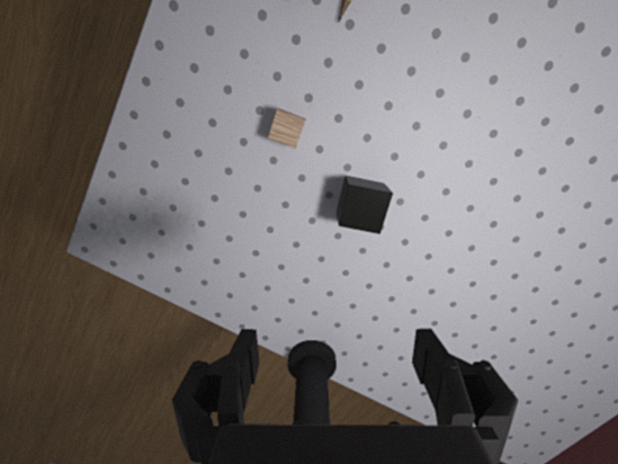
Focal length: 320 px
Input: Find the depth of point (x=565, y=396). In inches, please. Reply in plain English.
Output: The scene depth at point (x=565, y=396) is 24.2 in.
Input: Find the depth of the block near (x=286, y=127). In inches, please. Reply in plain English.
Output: The scene depth at the block near (x=286, y=127) is 16.0 in.
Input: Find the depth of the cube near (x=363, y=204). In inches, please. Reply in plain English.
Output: The scene depth at the cube near (x=363, y=204) is 16.4 in.
